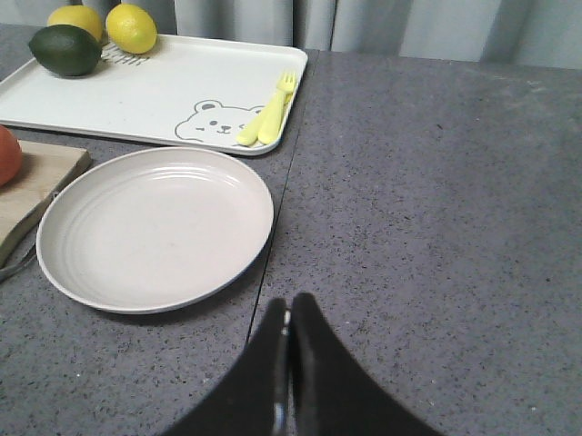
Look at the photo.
Prompt: To keep the plate at (160, 226) in view, which half of the photo should you cover, the left or right?
Options: left | right
Response: right

Prompt: In a list sorted by decreasing x-coordinate, would an object exactly at the image centre come before or after the plate at (160, 226)?
Options: after | before
Response: before

